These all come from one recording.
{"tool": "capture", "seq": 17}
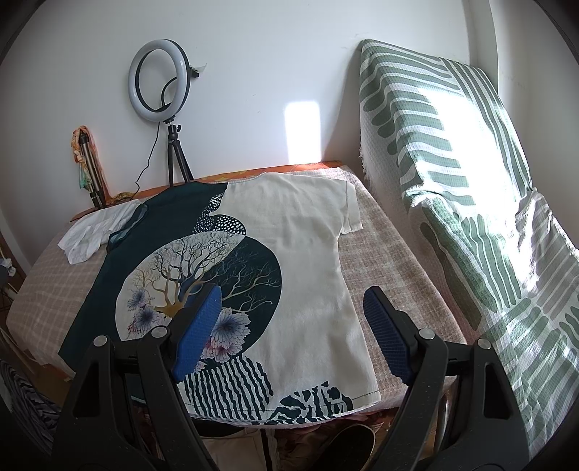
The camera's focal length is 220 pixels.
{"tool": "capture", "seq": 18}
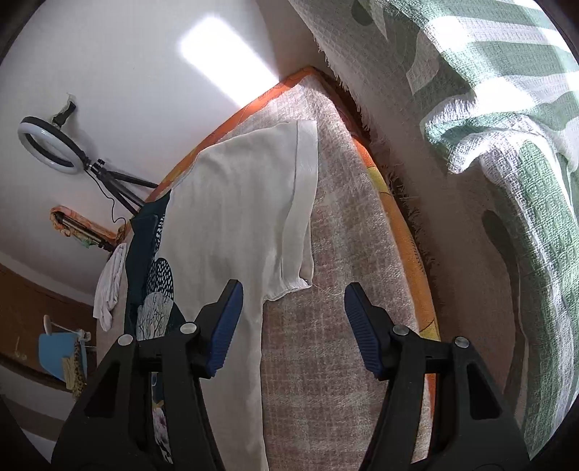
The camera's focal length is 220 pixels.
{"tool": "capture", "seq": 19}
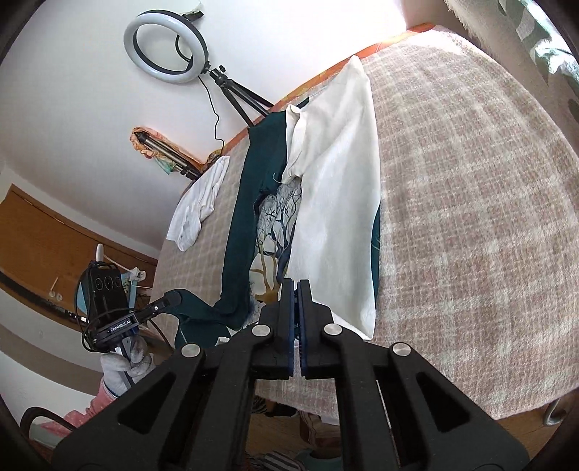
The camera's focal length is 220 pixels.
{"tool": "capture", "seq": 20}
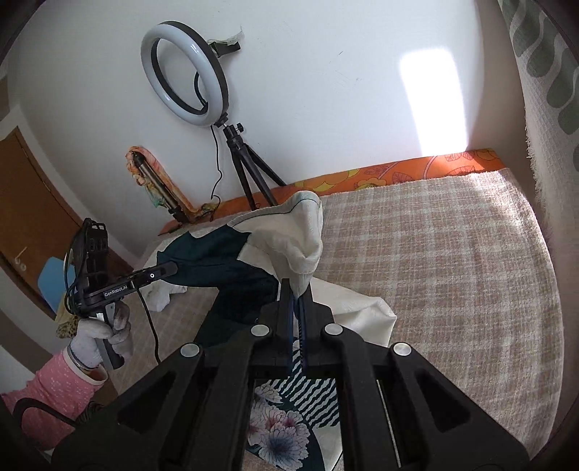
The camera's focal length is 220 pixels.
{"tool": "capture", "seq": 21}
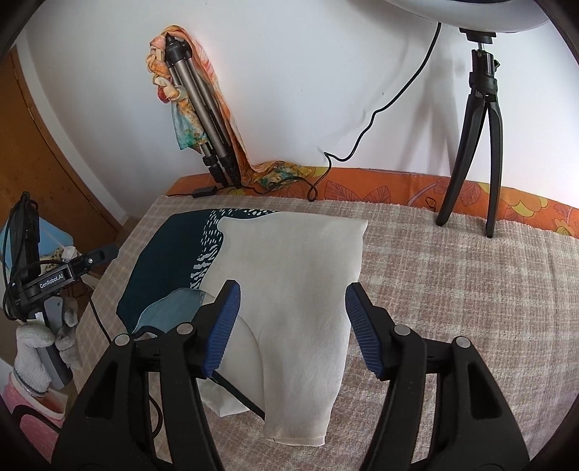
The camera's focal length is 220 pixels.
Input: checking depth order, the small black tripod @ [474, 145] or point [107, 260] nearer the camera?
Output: The small black tripod @ [474, 145] is nearer.
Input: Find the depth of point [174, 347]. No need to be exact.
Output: Approximately 0.06 m.
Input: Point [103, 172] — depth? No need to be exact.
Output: The depth is 0.97 m.
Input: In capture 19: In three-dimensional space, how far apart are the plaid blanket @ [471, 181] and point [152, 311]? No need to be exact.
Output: About 0.39 m, straight-line.
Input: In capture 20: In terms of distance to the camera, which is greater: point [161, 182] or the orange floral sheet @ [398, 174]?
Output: Point [161, 182] is further away.
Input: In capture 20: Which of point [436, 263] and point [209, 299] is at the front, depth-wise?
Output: Pretty sure it's point [436, 263].
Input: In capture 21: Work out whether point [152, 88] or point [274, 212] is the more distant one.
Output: My answer is point [152, 88].
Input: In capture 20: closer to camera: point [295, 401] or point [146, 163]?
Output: point [295, 401]
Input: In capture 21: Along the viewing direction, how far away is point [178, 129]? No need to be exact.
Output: The camera is 0.34 m from point [178, 129].
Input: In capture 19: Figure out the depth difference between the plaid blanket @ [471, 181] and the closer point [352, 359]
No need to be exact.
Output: 0.09 m.
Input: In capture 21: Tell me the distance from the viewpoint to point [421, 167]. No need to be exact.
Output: Close to 0.30 m.
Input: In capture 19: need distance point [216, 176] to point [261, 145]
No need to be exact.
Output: I get 0.17 m.
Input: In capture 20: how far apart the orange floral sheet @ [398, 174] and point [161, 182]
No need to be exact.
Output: The distance is about 0.69 m.
